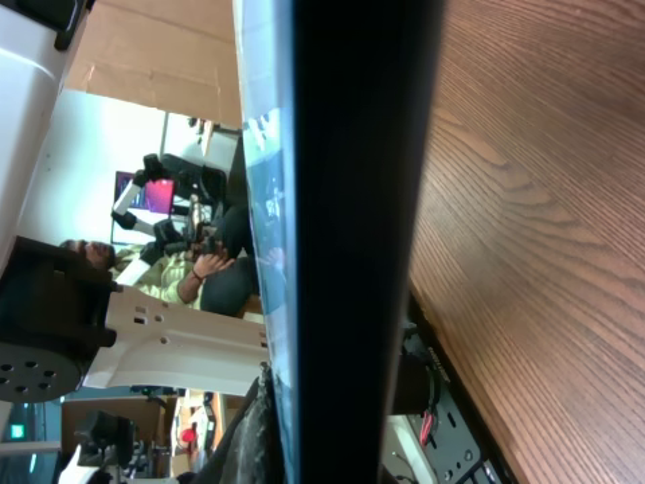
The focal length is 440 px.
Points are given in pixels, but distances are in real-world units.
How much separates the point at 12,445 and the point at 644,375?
4783 mm

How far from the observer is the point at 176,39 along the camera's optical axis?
2.364 ft

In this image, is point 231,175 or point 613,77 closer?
point 613,77

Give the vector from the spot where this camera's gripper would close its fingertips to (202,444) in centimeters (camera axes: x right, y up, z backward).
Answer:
(-50.7, -82.2, -173.4)

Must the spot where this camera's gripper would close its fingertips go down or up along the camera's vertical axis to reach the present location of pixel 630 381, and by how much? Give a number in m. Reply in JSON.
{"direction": "down", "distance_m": 0.064}

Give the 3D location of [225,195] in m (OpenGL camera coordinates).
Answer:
(-0.803, 0.382, -3.566)

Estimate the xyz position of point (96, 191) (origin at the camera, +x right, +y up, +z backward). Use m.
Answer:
(-1.871, 0.417, -3.526)

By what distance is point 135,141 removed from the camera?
11.681ft

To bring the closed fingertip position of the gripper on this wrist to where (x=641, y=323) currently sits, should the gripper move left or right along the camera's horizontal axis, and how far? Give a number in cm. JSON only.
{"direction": "right", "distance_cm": 22.9}

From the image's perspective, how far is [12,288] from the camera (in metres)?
0.27

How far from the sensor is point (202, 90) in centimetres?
77.0

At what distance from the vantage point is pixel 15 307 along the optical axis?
0.850 feet

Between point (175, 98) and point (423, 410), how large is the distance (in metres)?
0.64

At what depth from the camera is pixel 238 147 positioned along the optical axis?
3674 mm

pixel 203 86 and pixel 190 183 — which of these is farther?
pixel 190 183

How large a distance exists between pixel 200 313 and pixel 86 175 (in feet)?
12.09

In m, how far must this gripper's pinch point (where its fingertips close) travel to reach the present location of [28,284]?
0.26

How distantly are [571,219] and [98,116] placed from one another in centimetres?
383.3

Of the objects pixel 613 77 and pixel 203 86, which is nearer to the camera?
pixel 613 77

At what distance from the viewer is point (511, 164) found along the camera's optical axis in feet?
1.45

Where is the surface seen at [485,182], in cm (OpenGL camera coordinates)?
(17.3, 6.4, -46.9)

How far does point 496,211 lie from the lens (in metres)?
0.45

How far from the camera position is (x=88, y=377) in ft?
0.93

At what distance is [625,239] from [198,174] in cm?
314.9

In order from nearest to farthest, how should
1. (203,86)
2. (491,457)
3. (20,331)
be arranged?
(491,457) < (20,331) < (203,86)

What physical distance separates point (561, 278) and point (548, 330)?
0.148 feet

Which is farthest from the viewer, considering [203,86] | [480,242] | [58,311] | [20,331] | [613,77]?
[203,86]
